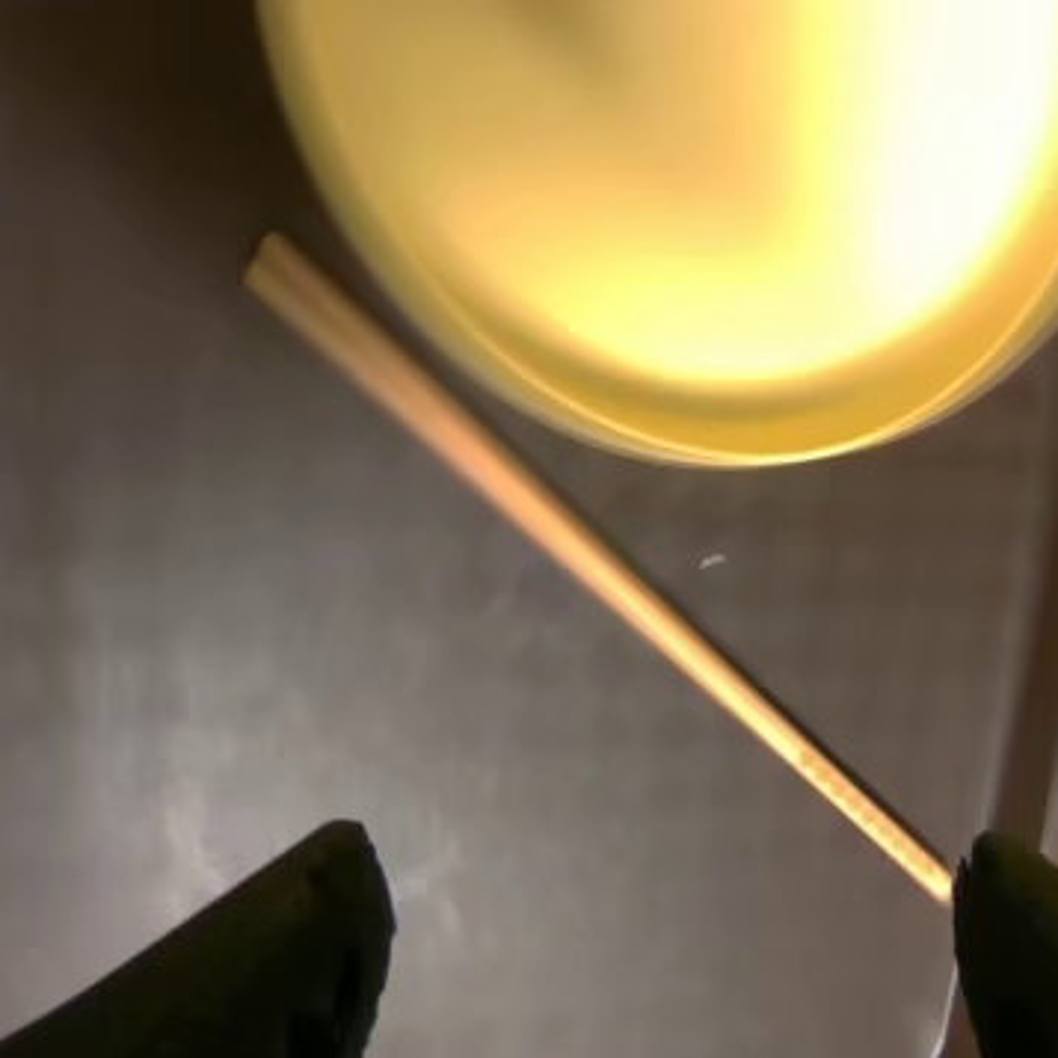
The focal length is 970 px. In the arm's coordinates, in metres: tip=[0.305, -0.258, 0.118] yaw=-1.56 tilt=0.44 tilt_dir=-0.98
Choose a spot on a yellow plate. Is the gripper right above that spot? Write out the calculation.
Yellow plate: at (739, 217)
Going straight down, the gripper lands at: (459, 569)
Gap right in the image: about 0.063 m
Gap up in the image: about 0.075 m
Image right, in the arm's axes = (cos(yaw), sin(yaw)) = (cos(-1.56), sin(-1.56)) = (0.011, -1.000)
Image up, in the arm's axes = (-sin(yaw), cos(yaw)) = (1.000, 0.011)
Move = gap right * image right + gap up * image up = 0.063 * (0.011, -1.000) + 0.075 * (1.000, 0.011) = (0.076, -0.062) m
Goal = tip + move = (0.305, -0.258) + (0.076, -0.062) = (0.381, -0.320) m
Distance to move = sqrt(0.076^2 + (-0.062)^2) = 0.098 m
Lined up (within 0.02 m)? 0.098 >= 0.02, so no
